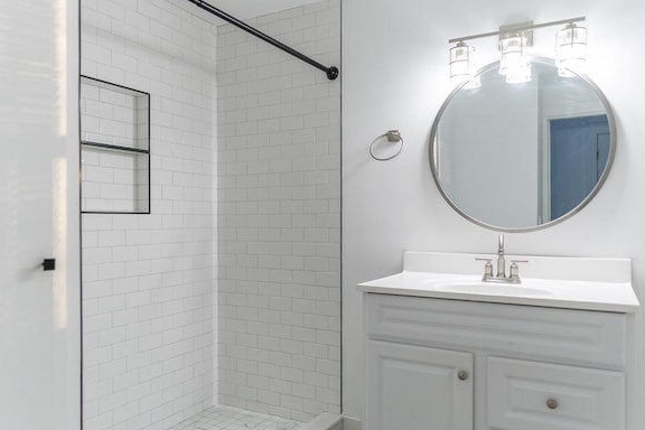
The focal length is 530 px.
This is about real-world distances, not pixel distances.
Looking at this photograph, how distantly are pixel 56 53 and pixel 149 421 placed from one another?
2.05 m

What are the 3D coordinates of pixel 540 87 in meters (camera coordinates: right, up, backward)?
(0.93, 0.54, -2.25)

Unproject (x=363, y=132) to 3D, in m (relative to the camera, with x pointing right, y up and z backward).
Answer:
(0.20, 0.41, -2.65)

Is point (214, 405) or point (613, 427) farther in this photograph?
point (214, 405)

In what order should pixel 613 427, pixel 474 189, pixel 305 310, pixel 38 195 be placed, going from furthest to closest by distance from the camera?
pixel 305 310 > pixel 474 189 > pixel 613 427 > pixel 38 195

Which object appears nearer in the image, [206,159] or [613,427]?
[613,427]

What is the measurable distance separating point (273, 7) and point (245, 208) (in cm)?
111

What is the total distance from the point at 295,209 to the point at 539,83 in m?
1.33

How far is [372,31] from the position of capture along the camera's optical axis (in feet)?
8.64

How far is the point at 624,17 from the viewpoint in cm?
212

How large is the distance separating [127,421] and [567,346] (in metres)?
2.01

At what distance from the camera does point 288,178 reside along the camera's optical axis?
9.38 ft

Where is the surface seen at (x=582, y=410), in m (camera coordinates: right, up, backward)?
(0.81, -0.61, -1.63)

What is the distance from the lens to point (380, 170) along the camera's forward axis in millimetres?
2594

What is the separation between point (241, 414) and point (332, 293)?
34.9 inches

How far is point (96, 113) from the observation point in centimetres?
244

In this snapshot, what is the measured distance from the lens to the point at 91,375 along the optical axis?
7.76ft

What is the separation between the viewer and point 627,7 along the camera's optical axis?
6.92 ft

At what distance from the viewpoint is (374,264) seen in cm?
262

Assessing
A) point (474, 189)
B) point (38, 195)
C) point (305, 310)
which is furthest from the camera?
point (305, 310)

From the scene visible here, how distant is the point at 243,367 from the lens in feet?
9.81

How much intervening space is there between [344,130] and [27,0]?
1735 mm

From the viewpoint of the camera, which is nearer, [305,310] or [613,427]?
[613,427]
